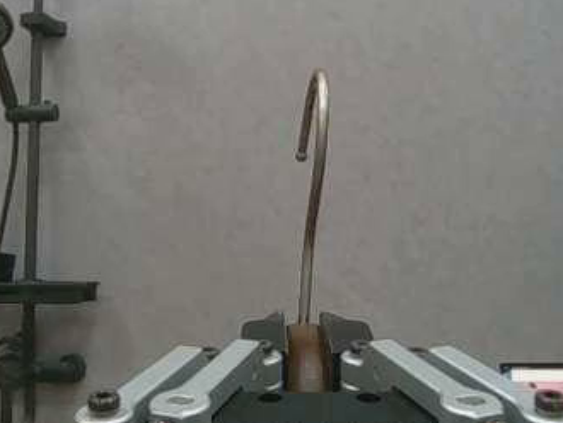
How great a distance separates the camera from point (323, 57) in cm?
112.5

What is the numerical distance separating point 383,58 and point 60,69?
66.5 cm

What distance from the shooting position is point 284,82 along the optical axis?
1.135 m

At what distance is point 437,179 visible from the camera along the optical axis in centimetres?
108.1

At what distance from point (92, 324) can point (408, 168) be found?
68.6 centimetres

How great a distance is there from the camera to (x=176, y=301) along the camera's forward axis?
3.766 ft

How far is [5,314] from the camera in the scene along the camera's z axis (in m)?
1.199

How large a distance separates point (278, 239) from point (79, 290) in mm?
385

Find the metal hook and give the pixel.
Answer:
[313, 178]

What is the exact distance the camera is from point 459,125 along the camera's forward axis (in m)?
1.080

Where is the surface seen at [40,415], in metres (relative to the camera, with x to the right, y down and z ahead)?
(-0.477, 0.403, 1.181)

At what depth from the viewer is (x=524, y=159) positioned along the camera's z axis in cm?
106.1

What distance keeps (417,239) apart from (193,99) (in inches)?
20.09

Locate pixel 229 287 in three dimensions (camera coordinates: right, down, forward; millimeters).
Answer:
(-98, 143, 1133)

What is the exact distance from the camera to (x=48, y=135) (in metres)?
1.207
